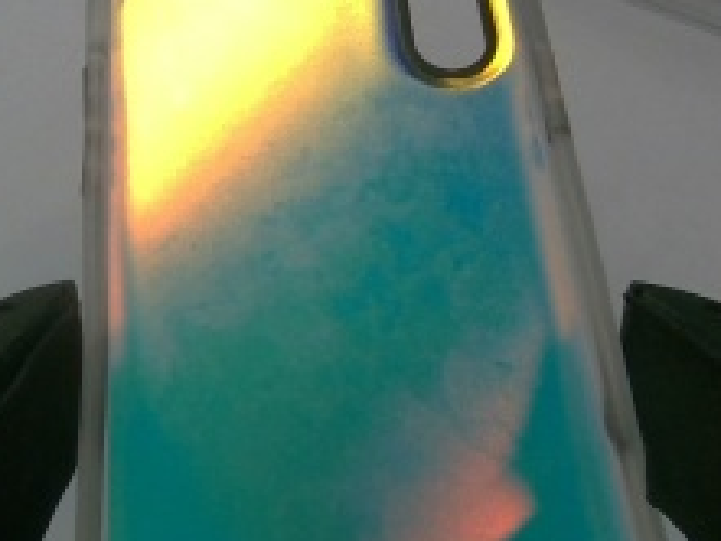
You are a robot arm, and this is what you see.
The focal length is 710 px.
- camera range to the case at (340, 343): 86 millimetres
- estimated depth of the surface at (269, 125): 94 millimetres
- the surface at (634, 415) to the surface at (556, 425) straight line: 9 millimetres
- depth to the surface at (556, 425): 86 millimetres
